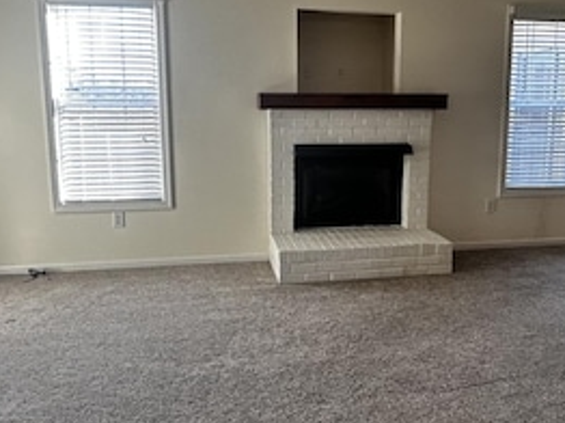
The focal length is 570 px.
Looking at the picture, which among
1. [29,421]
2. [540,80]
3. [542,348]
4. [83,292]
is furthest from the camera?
[540,80]

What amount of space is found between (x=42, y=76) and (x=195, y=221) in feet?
5.16

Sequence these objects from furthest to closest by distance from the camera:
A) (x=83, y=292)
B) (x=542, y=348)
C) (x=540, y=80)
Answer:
(x=540, y=80)
(x=83, y=292)
(x=542, y=348)

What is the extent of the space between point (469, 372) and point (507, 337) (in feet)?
1.73

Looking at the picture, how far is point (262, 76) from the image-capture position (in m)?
4.61

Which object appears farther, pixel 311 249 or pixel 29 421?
pixel 311 249

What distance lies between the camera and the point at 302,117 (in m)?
4.60

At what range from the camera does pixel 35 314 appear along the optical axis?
150 inches

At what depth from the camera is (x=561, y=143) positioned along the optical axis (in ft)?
16.8

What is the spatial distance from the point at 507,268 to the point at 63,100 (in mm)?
3712

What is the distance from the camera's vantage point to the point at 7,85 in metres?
4.40

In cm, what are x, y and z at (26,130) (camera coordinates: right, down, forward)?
(-191, -62, 448)

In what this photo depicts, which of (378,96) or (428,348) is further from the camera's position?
(378,96)

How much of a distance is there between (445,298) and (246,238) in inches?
68.9

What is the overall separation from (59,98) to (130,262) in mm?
1380

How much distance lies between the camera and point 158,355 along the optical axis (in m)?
3.18

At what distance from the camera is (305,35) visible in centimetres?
511

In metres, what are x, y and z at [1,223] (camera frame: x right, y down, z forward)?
(-2.14, 0.08, 4.60)

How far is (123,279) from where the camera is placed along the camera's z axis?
14.7 feet

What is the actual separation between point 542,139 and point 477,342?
8.76 ft

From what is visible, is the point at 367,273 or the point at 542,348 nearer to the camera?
the point at 542,348

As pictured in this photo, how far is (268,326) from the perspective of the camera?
3.52 metres

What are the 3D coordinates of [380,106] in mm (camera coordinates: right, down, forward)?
(820, -862, 4627)
